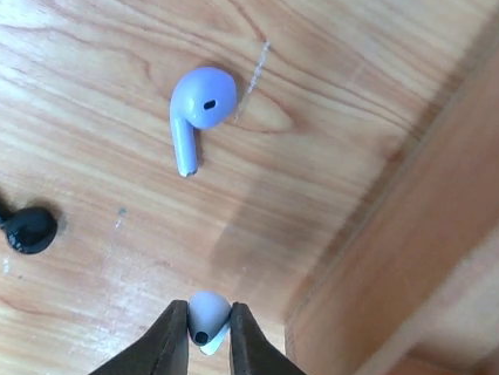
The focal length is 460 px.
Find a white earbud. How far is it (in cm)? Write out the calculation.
Position in the image: (207, 307)
Endpoints: (209, 291), (209, 354)
Apparent size = 354 - 291 = 63 px
True size ≈ 1.9 cm
Distance = focal length * true size / apparent size = 460 * 1.9 / 63 = 13.9 cm
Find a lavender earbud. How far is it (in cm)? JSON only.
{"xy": [205, 99], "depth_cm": 11.7}
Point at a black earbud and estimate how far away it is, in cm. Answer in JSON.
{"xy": [31, 227], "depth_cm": 14.8}
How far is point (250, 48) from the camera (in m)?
0.120
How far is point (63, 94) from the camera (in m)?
0.128
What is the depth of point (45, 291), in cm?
17.7
